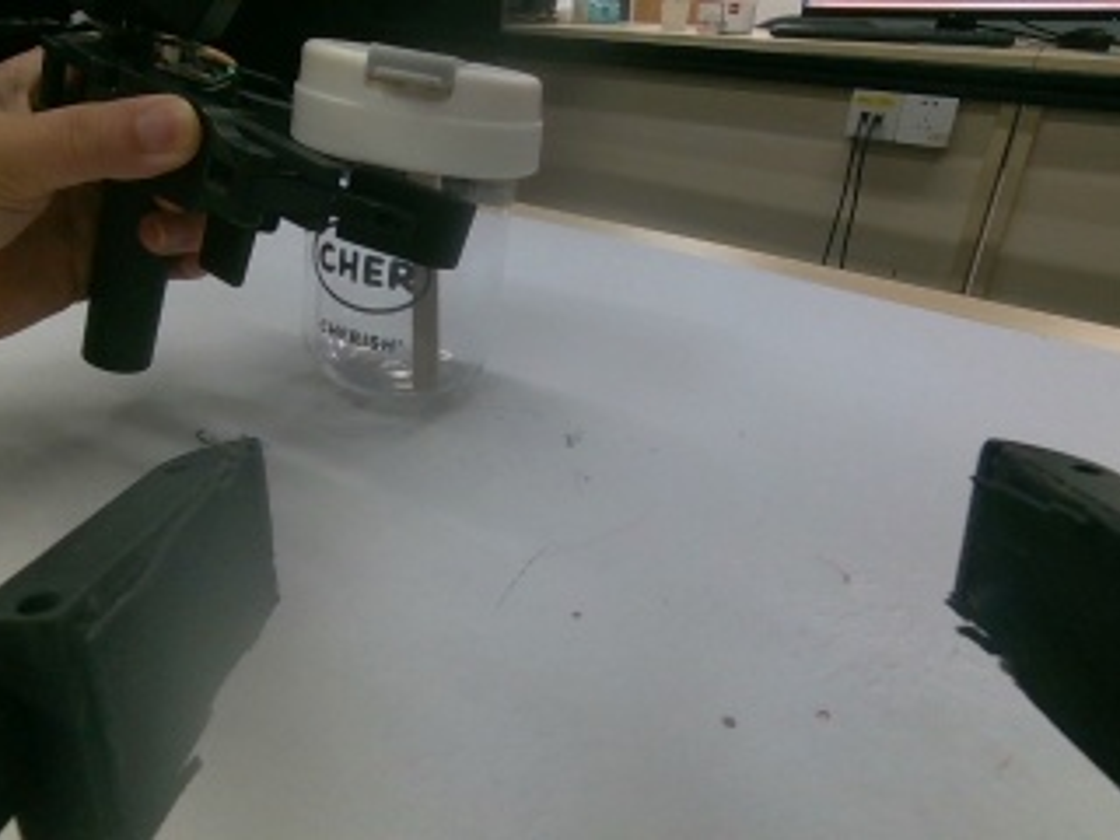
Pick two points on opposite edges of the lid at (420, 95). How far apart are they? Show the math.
Physical size ≈ 3.4 cm
Edges: (408, 171), (428, 53)
Size in the image = √((428 − 408)² + (171 − 53)²) = 120 px
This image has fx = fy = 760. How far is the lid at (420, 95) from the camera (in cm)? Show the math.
Depth = focal length × physical size / size in the image = 760 × 3.4 / 120 = 21.5 cm
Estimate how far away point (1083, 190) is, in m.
1.235
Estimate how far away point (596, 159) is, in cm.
161.0
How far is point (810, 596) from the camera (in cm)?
20.6
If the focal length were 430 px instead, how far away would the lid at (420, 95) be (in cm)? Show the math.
Depth = focal length × physical size / size in the image = 430 × 3.4 / 120 = 12.2 cm
